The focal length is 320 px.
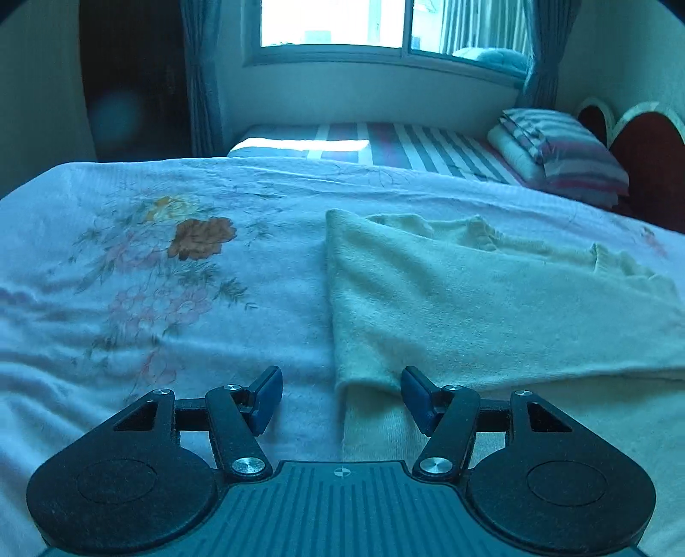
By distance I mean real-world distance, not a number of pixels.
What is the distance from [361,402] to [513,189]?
358 mm

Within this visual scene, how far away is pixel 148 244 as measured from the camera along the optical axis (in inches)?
9.67

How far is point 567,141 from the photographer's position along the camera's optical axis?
0.994 meters

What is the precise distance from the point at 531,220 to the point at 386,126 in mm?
1564

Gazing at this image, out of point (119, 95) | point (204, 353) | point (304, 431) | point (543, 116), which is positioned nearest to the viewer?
point (304, 431)

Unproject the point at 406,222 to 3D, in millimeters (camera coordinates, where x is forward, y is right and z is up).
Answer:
(265, 55, 63)

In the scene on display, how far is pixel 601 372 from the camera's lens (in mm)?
159

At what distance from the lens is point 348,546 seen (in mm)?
42

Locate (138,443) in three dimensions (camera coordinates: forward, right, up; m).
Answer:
(0.061, -0.050, -0.036)

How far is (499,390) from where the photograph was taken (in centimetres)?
15.7

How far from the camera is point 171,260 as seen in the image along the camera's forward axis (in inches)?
8.99

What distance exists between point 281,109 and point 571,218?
5.676ft

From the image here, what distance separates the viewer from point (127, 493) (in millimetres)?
44

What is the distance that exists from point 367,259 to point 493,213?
0.182 metres

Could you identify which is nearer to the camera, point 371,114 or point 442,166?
point 442,166

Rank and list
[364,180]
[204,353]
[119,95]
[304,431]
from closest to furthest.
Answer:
[304,431] → [204,353] → [364,180] → [119,95]

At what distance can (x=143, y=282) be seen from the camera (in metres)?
0.210

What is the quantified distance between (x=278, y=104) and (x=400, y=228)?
5.658ft

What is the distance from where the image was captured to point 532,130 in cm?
114.7

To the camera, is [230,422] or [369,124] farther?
[369,124]

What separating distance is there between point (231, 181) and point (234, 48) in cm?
165.6

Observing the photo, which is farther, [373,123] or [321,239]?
[373,123]

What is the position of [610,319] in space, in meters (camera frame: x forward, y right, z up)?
(0.197, 0.223, -0.019)
